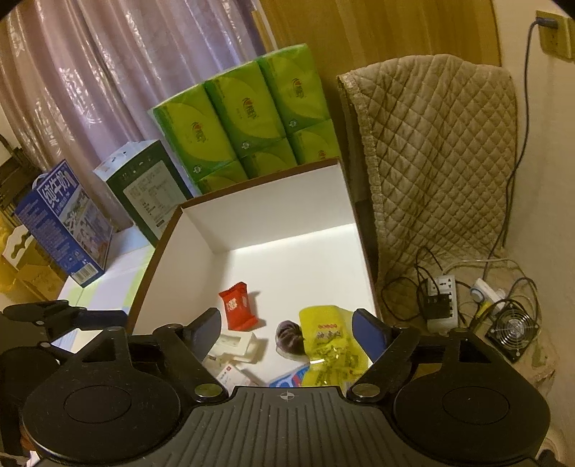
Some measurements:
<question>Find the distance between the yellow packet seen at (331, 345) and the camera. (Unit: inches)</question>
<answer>9.6 in from the camera.</answer>
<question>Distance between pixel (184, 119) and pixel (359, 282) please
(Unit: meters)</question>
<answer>Looks like 0.327 m.</answer>
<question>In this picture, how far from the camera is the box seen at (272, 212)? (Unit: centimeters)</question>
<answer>Estimated at 39.1 cm.</answer>
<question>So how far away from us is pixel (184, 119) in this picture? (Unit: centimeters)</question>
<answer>33.0 cm or so.</answer>
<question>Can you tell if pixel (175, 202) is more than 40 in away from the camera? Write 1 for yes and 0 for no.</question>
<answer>0</answer>
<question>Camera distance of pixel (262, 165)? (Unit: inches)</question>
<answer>That's 16.2 in.</answer>
